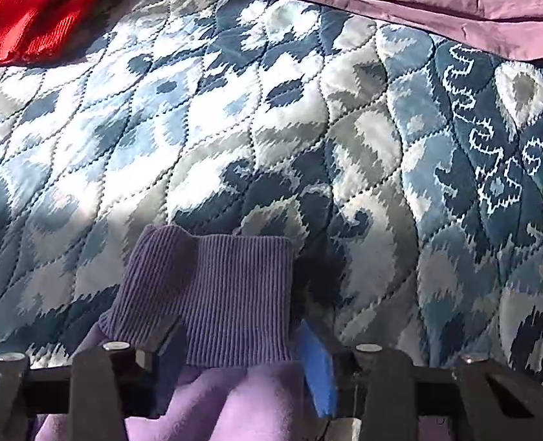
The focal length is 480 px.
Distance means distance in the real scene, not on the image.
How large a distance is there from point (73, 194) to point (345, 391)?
0.22m

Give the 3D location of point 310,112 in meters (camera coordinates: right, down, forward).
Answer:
(0.024, -0.065, 0.288)

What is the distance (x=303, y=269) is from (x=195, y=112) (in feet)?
0.44

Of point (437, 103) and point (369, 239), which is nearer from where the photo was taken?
point (369, 239)

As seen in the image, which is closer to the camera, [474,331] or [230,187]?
[474,331]

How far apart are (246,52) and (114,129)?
11.3 cm

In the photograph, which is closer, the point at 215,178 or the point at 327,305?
the point at 327,305

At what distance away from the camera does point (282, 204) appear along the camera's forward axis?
24.7 centimetres

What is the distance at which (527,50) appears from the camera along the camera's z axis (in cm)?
31.3

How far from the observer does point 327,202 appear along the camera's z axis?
247 mm

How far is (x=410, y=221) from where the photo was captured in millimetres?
238

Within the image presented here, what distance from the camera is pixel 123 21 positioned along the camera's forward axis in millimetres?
372

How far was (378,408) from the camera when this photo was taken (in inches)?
3.10

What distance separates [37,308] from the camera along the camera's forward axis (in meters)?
0.22

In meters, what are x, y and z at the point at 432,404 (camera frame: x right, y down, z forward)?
(0.034, 0.038, 0.092)

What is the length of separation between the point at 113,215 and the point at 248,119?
0.326ft

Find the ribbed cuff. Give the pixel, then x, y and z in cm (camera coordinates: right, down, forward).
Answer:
(223, 295), at (-2.0, 3.2, 20.1)

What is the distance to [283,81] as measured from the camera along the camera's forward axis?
0.31 meters
